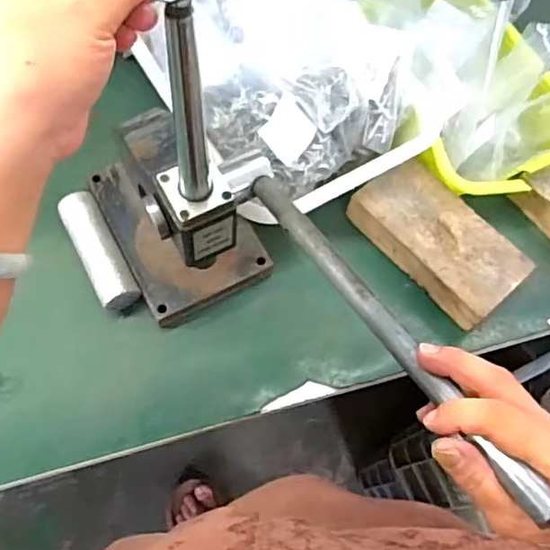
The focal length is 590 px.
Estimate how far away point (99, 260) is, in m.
0.588
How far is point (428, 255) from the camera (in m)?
0.601
